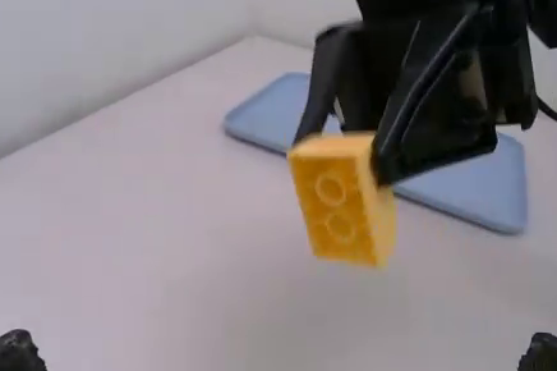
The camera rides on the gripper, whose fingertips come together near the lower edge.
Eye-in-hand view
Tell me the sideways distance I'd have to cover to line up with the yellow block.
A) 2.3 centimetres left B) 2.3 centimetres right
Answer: B)
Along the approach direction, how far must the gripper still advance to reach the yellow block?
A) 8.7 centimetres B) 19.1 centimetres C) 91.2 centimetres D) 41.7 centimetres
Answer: A)
